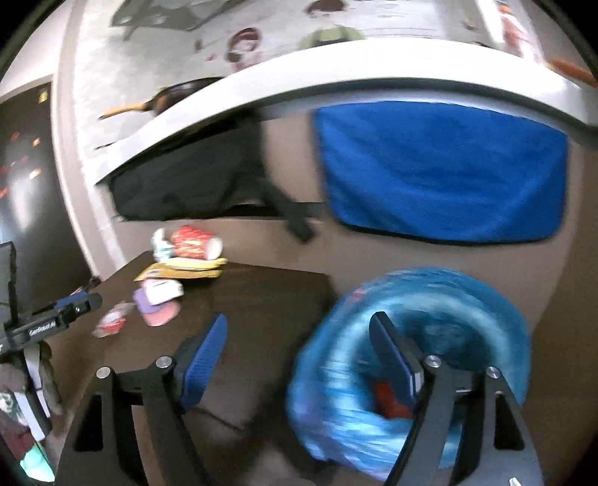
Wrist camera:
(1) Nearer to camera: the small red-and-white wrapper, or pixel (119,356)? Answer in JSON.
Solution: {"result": "pixel (119,356)"}
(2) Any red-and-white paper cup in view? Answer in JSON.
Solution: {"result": true}
